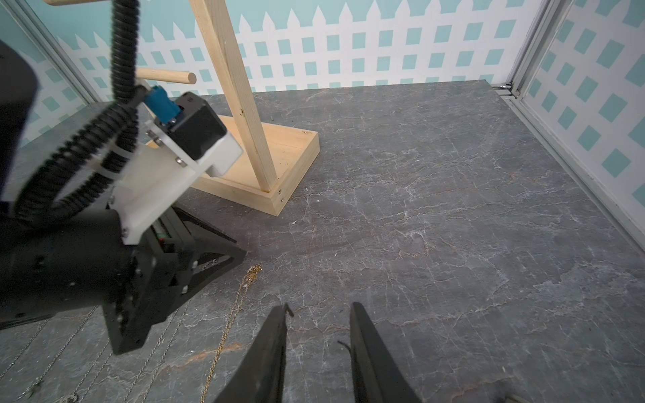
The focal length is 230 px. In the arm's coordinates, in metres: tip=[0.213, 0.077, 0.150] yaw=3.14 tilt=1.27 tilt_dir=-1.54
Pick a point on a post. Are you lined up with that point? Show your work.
Post: pixel (225, 55)
Going straight down, the gripper lands at: (337, 386)
Gap right in the image ≈ -0.078 m
Gap up in the image ≈ 0.192 m
Image right, in the arm's axes = (cos(yaw), sin(yaw)) = (cos(3.14), sin(3.14)) = (-1.000, 0.002)
Image up, in the arm's axes = (-sin(yaw), cos(yaw)) = (-0.002, -1.000)
Move = gap right × image right + gap up × image up = -0.078 × (-1.000, 0.002) + 0.192 × (-0.002, -1.000) = (0.078, -0.192) m
New position = tip + move = (0.213, 0.077) + (0.078, -0.192) = (0.291, -0.115) m
Distance to move = √(0.078² + (-0.192)²) = 0.207 m
Lined up (within 0.02 m)? 0.207 ≥ 0.02, so no
